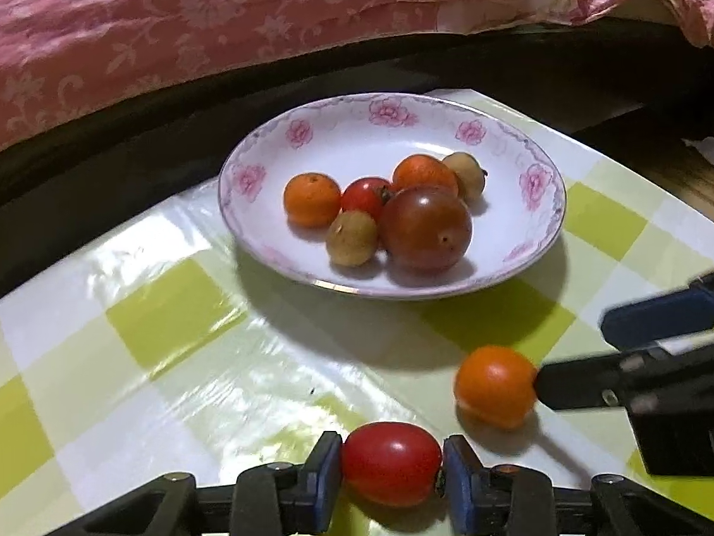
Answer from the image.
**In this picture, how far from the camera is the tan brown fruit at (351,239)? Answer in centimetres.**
20.8 centimetres

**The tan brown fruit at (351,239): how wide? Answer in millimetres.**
23 millimetres

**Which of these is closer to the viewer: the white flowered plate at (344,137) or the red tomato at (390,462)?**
The red tomato

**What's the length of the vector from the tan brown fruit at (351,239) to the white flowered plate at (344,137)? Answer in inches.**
4.5 inches

